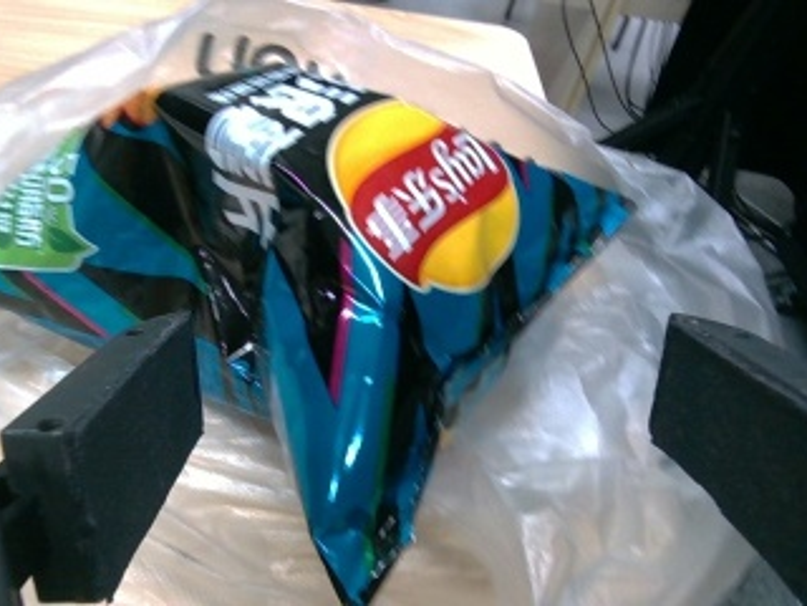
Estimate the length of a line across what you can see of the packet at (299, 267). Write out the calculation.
Real size ≈ 12.8 cm
Opposite edges: (101, 124), (467, 388)
Apparent size = √((467 - 101)² + (388 - 124)²) = 451 px
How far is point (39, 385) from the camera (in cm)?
19.4
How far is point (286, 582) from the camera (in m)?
0.164
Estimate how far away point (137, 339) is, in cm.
8.4
